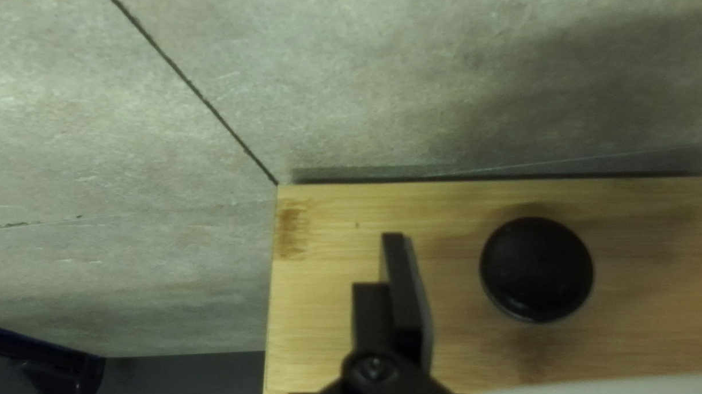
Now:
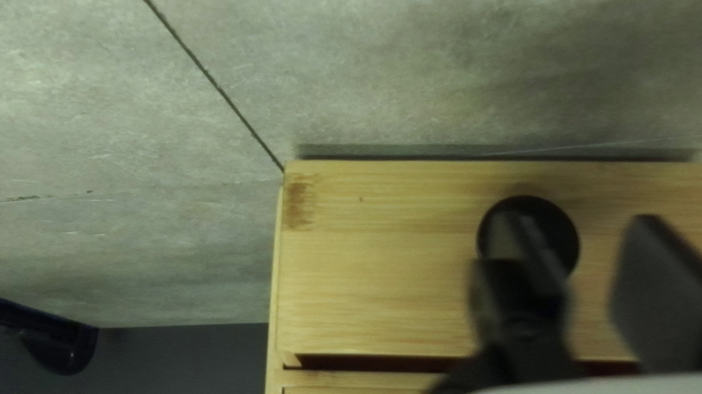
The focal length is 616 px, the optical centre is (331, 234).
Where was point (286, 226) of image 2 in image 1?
[278, 255]
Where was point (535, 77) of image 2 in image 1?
[553, 79]
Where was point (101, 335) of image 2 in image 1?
[108, 364]
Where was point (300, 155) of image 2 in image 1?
[295, 175]
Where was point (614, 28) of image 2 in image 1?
[641, 19]
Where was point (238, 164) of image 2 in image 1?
[233, 183]
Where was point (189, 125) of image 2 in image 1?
[176, 142]
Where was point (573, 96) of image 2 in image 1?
[596, 99]
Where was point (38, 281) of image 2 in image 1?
[39, 311]
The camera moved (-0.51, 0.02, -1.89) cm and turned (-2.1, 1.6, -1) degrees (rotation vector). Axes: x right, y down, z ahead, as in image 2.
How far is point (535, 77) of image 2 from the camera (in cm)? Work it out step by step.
In image 1: (553, 79)
Lens distortion: small
With the camera's turn undone = (553, 79) rotated by (2.1, -1.6, 1) degrees = (539, 60)
Shift in y = 60 - 77 = -17 px
Pixels from centre = 60 - 234 = -174 px
Depth = (focal length × move down - pixels from centre × move ahead) / shift = (616 × 0.02 - (-174) × (-1.89)) / (-17) = (12.32 - 328.86) / (-17) = -316.54 / (-17) = 18.6 cm
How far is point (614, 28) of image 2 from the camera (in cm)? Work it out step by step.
In image 1: (641, 19)
Lens distortion: small
With the camera's turn undone = (641, 19) rotated by (2.1, -1.6, 1) degrees = (628, 2)
Shift in y = 2 - 28 = -26 px
Pixels from centre = 2 - 234 = -232 px
Depth = (focal length × move down - pixels from centre × move ahead) / shift = (616 × 0.02 - (-232) × (-1.89)) / (-26) = (12.32 - 438.48) / (-26) = -426.16 / (-26) = 16.4 cm
